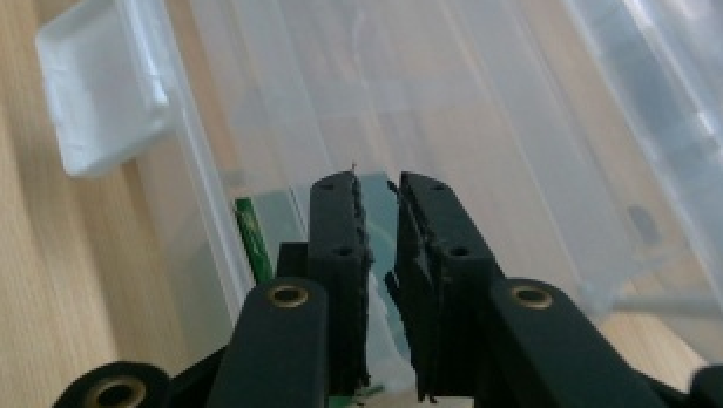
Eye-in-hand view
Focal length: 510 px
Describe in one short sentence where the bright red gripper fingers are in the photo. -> The gripper fingers are black, not red, and they're in the lower middle of the photo.
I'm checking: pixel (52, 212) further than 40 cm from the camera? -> No.
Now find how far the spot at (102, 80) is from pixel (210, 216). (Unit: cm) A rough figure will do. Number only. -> 8
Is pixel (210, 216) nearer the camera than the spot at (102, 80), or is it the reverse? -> pixel (210, 216)
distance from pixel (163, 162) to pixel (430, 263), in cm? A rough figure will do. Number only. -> 21
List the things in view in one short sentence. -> There's a clear plastic container with a green item inside, a wood-grain surface and a two-fingered gripper.
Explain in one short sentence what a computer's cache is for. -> A cache keeps recently or often used data close at hand so that it can be fetched faster.
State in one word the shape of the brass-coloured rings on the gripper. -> Round
